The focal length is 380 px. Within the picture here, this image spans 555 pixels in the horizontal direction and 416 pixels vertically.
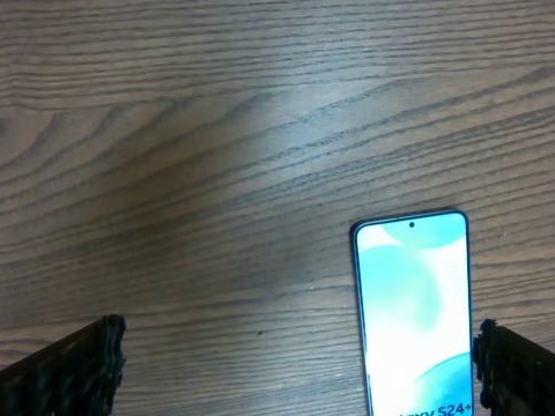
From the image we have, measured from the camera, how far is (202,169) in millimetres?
225

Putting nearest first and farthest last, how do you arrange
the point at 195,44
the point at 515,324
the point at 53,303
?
the point at 195,44, the point at 53,303, the point at 515,324

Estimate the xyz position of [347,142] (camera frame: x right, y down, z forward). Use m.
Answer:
(0.043, -0.040, 0.227)

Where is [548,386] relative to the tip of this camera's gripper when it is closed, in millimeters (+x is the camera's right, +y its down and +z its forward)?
(45, -1, -29)

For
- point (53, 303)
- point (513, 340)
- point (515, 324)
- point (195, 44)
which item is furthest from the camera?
point (515, 324)

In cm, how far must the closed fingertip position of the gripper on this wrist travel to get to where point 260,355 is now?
16.6

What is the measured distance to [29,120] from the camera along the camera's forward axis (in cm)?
21.5

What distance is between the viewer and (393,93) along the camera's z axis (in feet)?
0.73

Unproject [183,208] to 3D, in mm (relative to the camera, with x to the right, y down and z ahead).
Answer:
(-56, 0, 228)

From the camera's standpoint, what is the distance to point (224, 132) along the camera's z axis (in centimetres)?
22.2

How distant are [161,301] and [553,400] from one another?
0.21 m

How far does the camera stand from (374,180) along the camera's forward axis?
0.23 m

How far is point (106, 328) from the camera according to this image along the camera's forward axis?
9.2 cm

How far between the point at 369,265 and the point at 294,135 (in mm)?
93

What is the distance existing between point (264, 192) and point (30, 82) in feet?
0.46

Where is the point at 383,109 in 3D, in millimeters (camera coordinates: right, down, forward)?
(65, -60, 225)

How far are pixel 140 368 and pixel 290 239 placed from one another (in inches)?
4.97

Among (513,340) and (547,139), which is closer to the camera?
(513,340)

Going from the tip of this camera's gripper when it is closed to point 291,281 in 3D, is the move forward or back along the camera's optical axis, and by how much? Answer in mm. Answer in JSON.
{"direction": "forward", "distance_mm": 145}

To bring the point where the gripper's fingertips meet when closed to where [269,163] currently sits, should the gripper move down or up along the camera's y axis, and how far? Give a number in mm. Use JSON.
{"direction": "up", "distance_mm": 61}

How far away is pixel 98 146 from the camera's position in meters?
0.22

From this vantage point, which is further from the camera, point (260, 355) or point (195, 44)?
point (260, 355)

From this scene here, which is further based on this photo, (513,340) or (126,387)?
(126,387)

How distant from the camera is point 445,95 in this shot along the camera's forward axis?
8.90 inches

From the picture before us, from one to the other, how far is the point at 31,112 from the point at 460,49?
0.25 meters

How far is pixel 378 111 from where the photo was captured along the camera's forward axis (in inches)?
8.87

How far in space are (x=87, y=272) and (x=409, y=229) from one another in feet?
0.65
